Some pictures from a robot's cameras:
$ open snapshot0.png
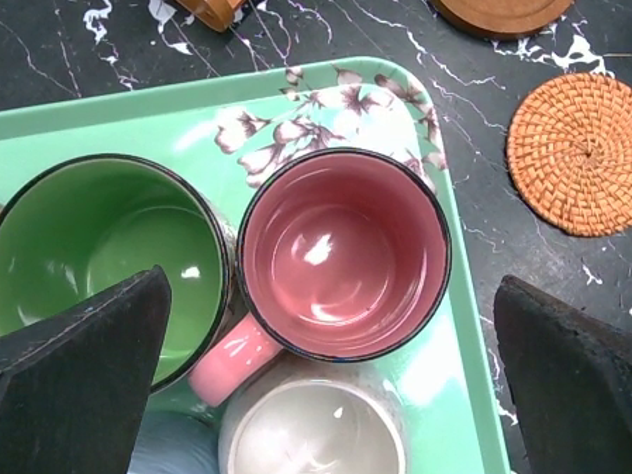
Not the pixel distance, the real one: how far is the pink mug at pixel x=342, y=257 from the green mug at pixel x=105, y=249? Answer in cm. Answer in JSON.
{"value_cm": 13.7}
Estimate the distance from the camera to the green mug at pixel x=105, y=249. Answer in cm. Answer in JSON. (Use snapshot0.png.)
{"value_cm": 32.2}
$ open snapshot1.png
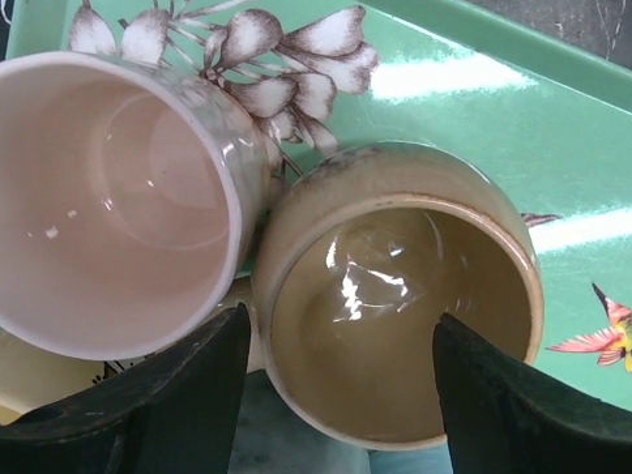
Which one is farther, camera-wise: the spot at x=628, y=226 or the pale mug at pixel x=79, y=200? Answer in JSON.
{"value": "spot at x=628, y=226"}
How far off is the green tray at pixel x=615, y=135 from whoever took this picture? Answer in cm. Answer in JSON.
{"value_cm": 21.7}
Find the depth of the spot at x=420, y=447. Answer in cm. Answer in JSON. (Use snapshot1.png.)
{"value_cm": 15.9}
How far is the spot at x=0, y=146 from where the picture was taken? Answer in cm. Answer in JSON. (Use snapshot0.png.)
{"value_cm": 34.2}
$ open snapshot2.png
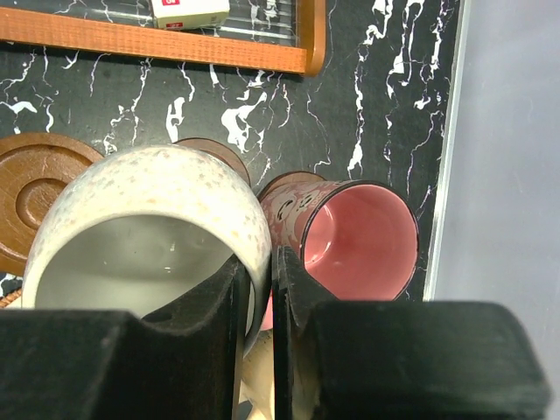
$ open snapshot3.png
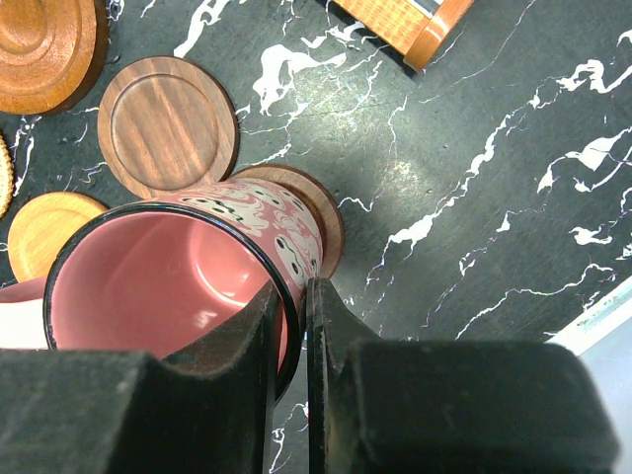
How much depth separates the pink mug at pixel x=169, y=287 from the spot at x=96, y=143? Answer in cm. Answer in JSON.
{"value_cm": 6.8}
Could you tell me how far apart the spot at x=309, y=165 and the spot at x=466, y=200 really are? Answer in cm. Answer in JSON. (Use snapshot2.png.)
{"value_cm": 21.3}
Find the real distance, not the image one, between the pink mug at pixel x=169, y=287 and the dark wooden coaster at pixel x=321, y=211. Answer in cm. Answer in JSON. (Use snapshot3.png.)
{"value_cm": 9.8}
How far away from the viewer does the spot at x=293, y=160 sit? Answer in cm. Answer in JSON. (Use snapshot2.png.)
{"value_cm": 32.7}
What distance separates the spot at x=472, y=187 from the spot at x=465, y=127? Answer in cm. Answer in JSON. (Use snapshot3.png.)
{"value_cm": 3.5}
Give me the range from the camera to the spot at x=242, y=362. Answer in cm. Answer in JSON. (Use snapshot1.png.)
{"value_cm": 13.9}
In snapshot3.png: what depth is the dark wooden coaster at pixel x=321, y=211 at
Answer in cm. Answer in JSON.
{"value_cm": 23.6}
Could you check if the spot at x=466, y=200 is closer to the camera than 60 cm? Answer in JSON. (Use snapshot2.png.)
{"value": true}
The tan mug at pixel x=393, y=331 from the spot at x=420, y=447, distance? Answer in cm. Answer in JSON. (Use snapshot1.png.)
{"value_cm": 5.7}
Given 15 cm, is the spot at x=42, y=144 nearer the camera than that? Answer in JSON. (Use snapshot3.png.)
{"value": false}
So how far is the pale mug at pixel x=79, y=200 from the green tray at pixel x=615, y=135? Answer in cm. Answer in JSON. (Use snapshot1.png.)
{"value_cm": 22.2}
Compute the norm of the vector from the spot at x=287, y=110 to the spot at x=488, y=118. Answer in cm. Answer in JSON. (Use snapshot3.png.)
{"value_cm": 11.7}
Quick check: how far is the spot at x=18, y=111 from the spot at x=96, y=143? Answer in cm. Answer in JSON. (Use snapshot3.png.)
{"value_cm": 4.8}
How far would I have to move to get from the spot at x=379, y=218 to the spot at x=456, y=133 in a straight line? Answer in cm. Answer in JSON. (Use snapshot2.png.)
{"value_cm": 23.7}
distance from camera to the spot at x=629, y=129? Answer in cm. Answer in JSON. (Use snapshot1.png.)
{"value_cm": 21.6}
